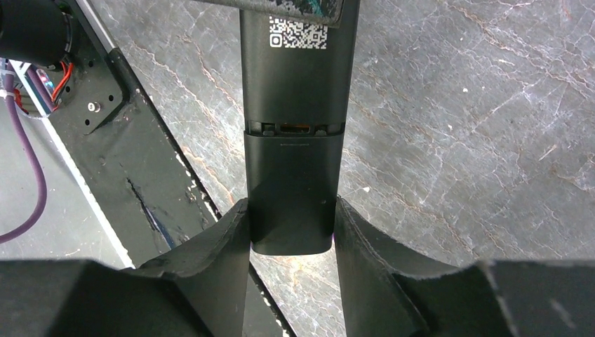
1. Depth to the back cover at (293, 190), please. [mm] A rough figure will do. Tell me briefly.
Looks like 121 mm.
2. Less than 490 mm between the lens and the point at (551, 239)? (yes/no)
yes
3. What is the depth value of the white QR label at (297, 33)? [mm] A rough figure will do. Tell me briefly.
96 mm or so.
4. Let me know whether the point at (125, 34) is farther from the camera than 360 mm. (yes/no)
no
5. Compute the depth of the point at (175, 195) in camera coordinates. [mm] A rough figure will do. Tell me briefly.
Roughly 288 mm.
